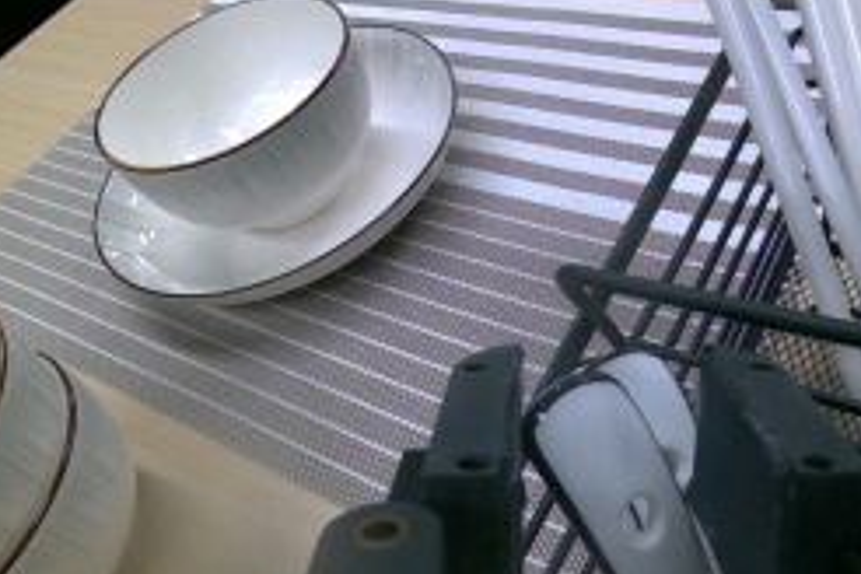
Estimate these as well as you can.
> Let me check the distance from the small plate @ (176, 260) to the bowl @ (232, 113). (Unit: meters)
Looks like 0.073 metres.
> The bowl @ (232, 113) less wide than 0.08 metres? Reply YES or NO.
NO
